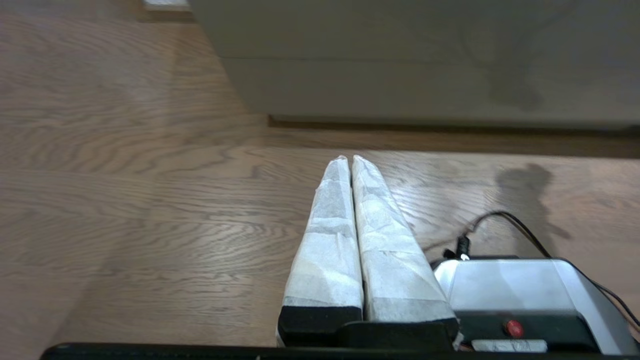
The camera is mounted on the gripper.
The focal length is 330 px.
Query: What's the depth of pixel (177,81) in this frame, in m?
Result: approximately 1.018 m
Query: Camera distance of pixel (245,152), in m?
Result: approximately 0.958 m
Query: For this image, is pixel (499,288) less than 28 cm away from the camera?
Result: no
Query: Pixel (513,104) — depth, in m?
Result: approximately 0.778 m
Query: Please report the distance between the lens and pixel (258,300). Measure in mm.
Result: approximately 860 mm
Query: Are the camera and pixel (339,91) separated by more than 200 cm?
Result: no
